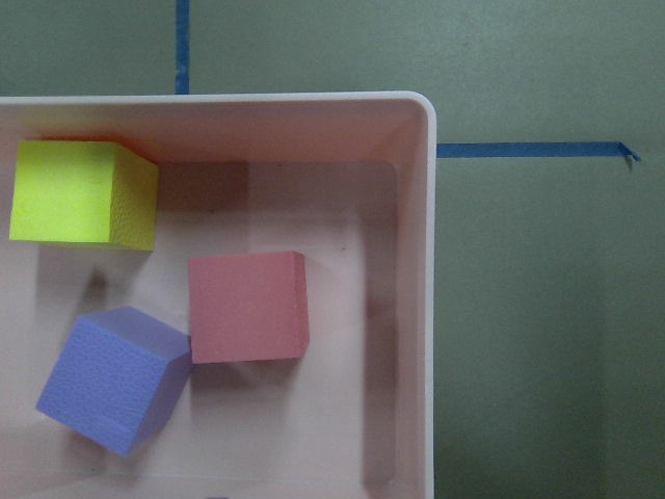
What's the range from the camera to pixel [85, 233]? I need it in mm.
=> around 286 millimeters
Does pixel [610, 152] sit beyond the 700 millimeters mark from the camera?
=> no
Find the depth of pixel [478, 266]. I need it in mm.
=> around 332 millimeters
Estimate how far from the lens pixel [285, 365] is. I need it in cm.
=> around 33.4 centimeters
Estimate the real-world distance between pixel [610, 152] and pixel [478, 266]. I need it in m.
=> around 0.120 meters
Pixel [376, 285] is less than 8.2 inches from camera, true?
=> no
